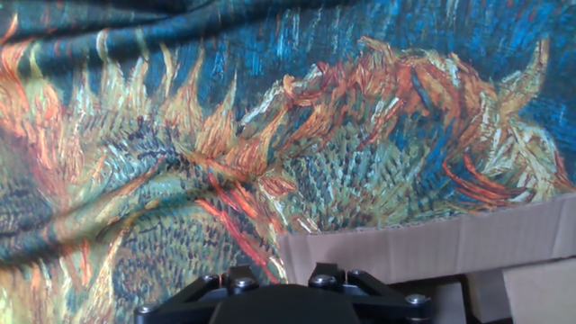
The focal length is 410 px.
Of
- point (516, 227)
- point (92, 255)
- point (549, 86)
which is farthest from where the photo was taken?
point (92, 255)

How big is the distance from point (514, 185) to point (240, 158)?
277 mm

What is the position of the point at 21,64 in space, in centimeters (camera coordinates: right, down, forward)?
(-27.2, -7.1, 40.3)

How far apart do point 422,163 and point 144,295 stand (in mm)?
327

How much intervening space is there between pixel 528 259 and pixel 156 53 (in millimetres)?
372

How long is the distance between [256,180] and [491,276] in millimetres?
232

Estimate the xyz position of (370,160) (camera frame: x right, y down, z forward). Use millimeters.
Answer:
(86, 25, 401)

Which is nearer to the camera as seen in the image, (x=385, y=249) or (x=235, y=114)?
(x=385, y=249)

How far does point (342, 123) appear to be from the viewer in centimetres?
39.9

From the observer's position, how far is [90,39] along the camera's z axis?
38.9 cm

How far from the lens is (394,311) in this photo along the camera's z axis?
0.109 metres

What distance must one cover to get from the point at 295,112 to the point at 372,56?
9.6 cm

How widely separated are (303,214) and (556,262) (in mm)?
221

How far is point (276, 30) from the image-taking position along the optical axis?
40.2cm

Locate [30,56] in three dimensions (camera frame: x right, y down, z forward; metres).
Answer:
(-0.259, -0.078, 0.398)

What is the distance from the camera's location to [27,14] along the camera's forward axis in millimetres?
418

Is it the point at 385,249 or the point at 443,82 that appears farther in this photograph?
the point at 443,82

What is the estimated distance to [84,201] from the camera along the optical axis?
0.416 meters

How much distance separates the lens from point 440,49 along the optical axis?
1.291ft

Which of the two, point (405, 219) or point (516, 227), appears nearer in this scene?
point (516, 227)

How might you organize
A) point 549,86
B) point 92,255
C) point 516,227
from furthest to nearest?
point 92,255 → point 549,86 → point 516,227

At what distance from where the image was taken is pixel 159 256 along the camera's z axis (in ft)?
1.364

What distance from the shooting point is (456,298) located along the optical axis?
0.328 meters
